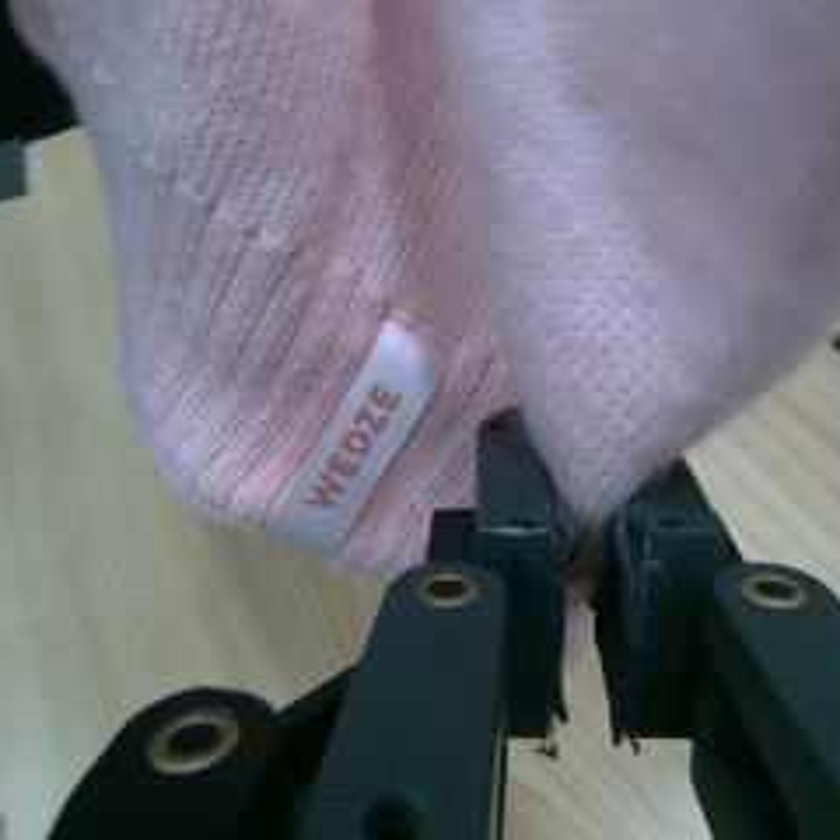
* **the fabric seen at [610, 183] camera range (centimetres):** 8.0
* **width of the white WEDZE label in scene (centimetres):** 1.1
* **dist the fabric seen at [610, 183] to the white WEDZE label seen at [393, 390] (centimetres):** 4.7
